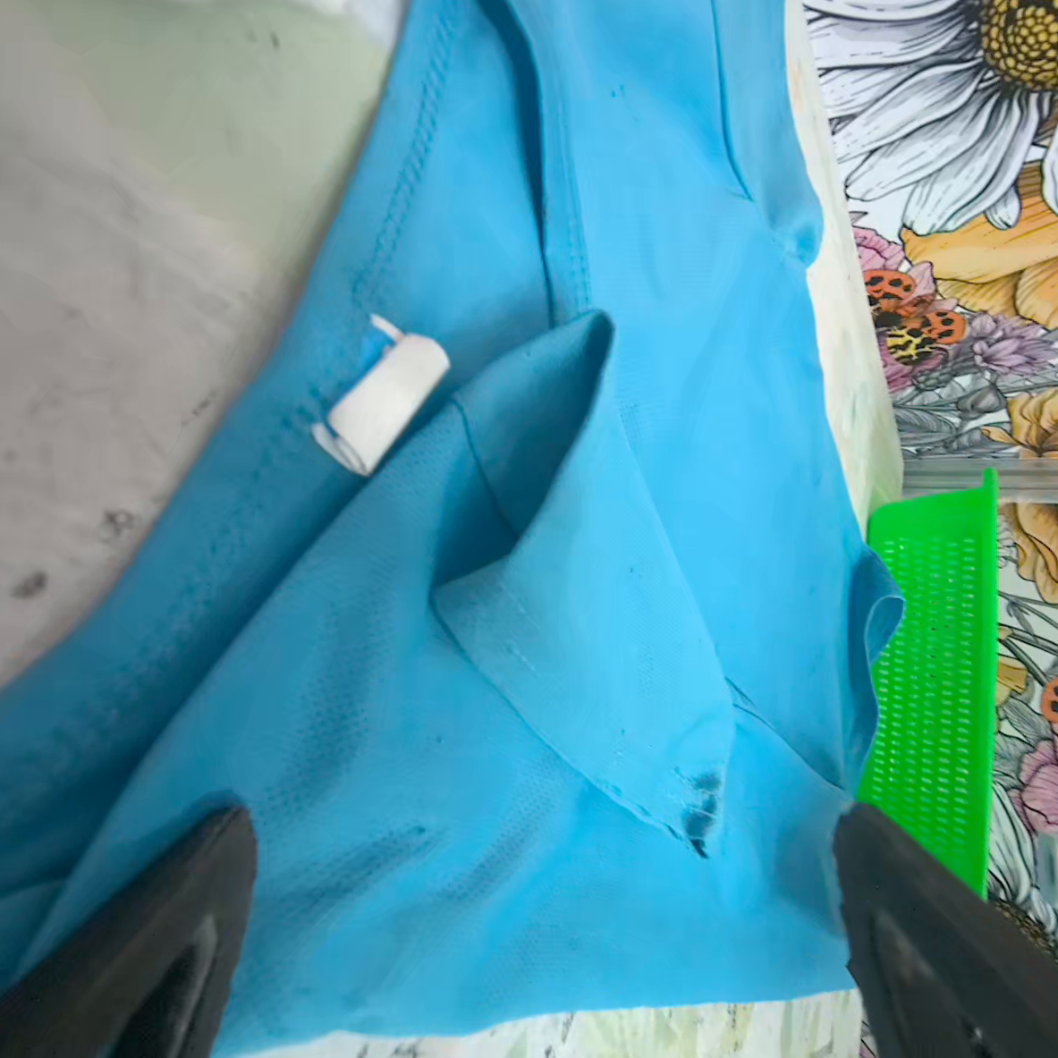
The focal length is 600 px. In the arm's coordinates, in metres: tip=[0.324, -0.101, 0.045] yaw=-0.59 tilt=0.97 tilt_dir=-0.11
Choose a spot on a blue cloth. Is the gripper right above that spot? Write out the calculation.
Blue cloth: pixel (511, 668)
Spot straight below the gripper: (407, 775)
Gap right in the image ≈ 0.026 m
Gap up in the image ≈ 0.014 m
Image right, in the arm's axes = (cos(yaw), sin(yaw)) = (cos(-0.59), sin(-0.59)) = (0.831, -0.556)
Image up, in the arm's axes = (-sin(yaw), cos(yaw)) = (0.556, 0.831)
Move = gap right * image right + gap up * image up = 0.026 * (0.831, -0.556) + 0.014 * (0.556, 0.831) = (0.029, -0.003) m
Goal = tip + move = (0.324, -0.101) + (0.029, -0.003) = (0.353, -0.104) m
Distance to move = sqrt(0.029^2 + (-0.003)^2) = 0.029 m
Lined up (within 0.02 m)? 0.029 >= 0.02, so no
